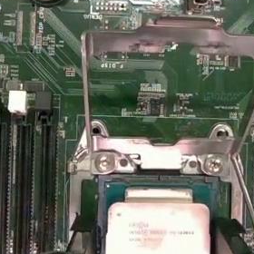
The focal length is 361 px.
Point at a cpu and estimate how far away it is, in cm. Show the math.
Pixel: (158, 242)
Edge pixels: (101, 238), (209, 241)
Apparent size = √((209 - 101)² + (241 - 238)²) = 108 px
Real size ≈ 4.5 cm
Depth = focal length × real size / apparent size = 361 × 4.5 / 108 = 15.0 cm
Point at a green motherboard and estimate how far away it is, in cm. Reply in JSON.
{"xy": [144, 79], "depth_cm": 16.0}
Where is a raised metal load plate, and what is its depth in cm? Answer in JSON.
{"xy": [177, 43], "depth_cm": 16.1}
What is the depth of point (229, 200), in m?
0.16
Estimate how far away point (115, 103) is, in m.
0.16
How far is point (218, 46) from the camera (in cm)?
16.1
